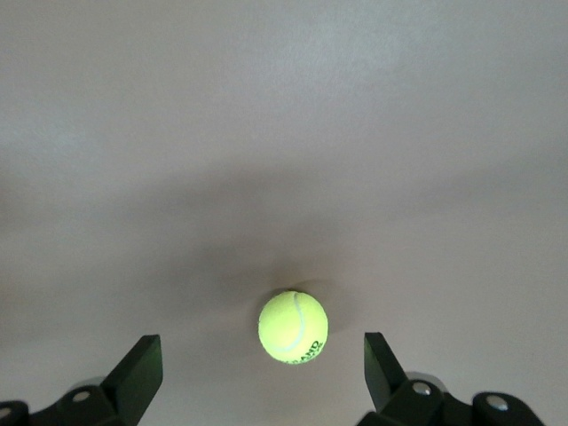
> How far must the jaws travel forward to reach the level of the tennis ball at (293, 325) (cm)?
13.6 cm more.
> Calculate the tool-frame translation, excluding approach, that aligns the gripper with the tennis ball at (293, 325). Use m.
Go 0.018 m to the right and 0.055 m down.
